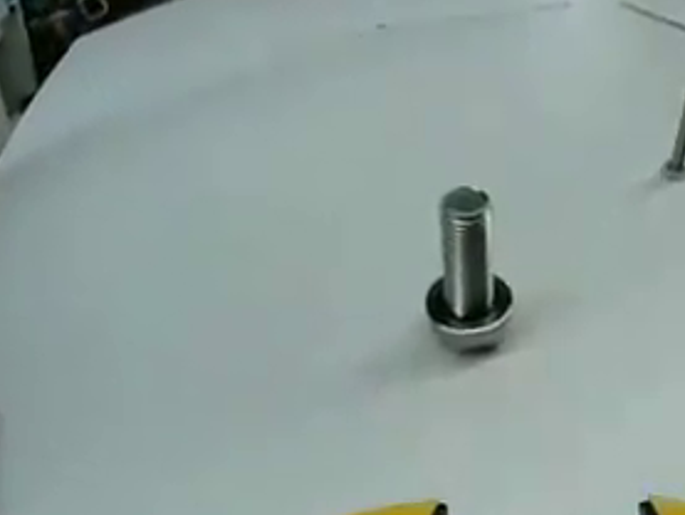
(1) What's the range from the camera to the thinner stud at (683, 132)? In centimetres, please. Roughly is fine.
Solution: 26 cm.
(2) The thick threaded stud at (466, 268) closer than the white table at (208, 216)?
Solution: Yes.
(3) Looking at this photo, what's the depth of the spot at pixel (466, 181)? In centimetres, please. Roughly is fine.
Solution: 31 cm.
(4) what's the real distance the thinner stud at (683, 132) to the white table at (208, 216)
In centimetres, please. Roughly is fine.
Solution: 30 cm.
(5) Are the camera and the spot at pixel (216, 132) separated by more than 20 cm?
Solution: Yes.
